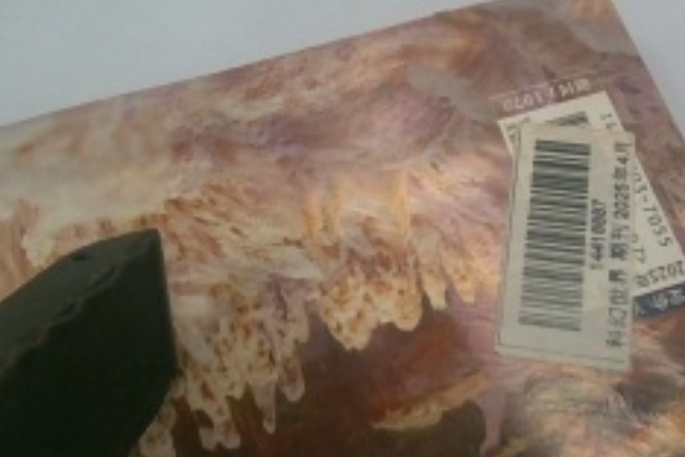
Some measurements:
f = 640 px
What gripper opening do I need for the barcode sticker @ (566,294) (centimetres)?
About 1.7 centimeters.

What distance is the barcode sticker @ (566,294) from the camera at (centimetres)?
About 9.0 centimeters.

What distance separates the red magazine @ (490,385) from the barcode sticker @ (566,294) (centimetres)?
About 1.7 centimeters.

